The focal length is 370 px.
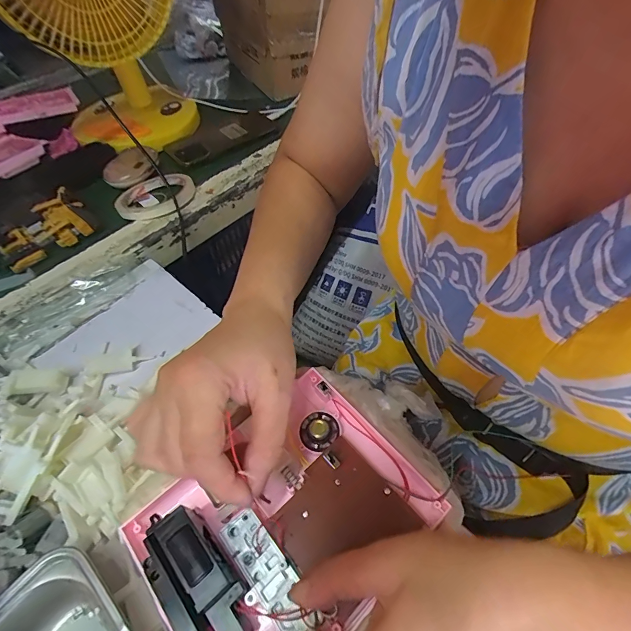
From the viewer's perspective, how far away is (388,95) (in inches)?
8.98

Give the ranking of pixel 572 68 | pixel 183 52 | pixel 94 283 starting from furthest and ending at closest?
pixel 183 52 → pixel 94 283 → pixel 572 68

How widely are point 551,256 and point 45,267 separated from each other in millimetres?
478

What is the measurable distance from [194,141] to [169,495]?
1.729 ft

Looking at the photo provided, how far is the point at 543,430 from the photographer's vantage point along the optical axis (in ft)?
0.892

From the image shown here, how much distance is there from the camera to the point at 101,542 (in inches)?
10.22

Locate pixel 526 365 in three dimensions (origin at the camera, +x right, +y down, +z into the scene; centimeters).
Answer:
(11.8, 2.8, 20.9)

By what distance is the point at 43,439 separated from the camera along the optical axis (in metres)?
0.283

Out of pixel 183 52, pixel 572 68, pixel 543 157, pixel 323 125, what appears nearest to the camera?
pixel 572 68

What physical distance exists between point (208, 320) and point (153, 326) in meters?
0.054

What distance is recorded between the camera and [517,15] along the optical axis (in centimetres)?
15.7

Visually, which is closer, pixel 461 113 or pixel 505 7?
pixel 505 7

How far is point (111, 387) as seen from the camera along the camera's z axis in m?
0.335

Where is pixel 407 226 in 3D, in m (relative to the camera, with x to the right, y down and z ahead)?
(0.058, -0.056, 0.234)

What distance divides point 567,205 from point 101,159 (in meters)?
0.613

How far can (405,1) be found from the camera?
198mm

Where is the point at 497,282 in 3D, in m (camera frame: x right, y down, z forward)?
(0.097, -0.017, 0.198)

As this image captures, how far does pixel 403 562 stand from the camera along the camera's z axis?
0.184m

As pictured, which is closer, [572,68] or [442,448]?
[572,68]

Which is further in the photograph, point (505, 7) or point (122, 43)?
point (122, 43)

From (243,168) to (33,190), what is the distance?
1.021ft

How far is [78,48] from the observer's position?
47.8 cm
